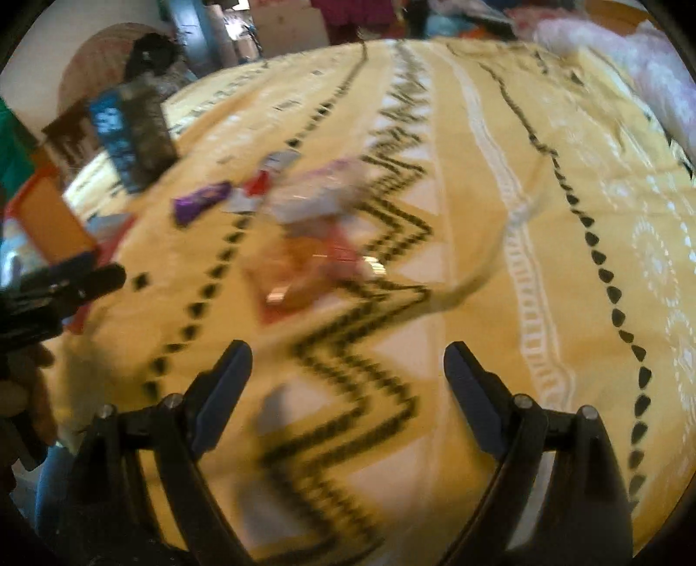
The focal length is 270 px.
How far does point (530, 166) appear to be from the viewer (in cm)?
21.7

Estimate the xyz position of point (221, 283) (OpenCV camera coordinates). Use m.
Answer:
(-0.094, 0.005, 0.193)

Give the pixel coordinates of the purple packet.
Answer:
(200, 202)

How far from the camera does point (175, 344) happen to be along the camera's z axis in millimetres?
166

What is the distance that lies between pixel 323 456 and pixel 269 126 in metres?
0.410

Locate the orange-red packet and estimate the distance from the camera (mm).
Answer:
(304, 270), 163 mm

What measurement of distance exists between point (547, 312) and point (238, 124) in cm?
49.2

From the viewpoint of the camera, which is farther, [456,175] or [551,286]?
[456,175]

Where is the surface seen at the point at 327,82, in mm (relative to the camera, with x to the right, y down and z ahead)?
(-32, -409, 456)

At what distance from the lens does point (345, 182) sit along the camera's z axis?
0.630ft

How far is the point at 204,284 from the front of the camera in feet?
0.639

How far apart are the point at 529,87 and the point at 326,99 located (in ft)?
1.366

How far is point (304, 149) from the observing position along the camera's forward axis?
11.64 inches

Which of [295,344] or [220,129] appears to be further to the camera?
[220,129]

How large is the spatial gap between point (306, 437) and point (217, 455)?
0.056 m

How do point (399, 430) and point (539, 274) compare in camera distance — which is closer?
point (399, 430)

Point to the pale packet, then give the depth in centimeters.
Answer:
[322, 191], 18.5 centimeters

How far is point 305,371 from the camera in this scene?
0.467 ft

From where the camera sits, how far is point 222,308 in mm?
179

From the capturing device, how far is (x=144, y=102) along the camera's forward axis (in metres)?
0.250
